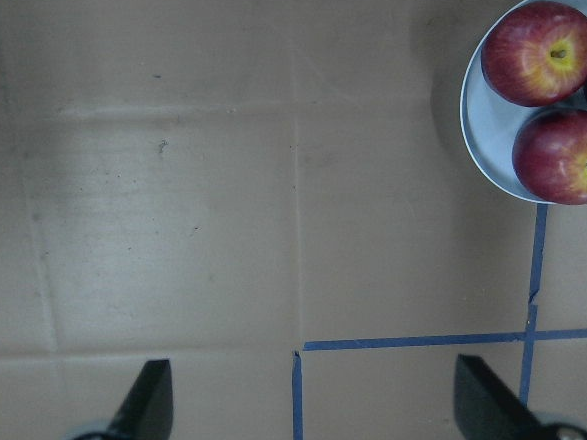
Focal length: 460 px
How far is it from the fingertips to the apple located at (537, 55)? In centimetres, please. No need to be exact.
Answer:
30 cm
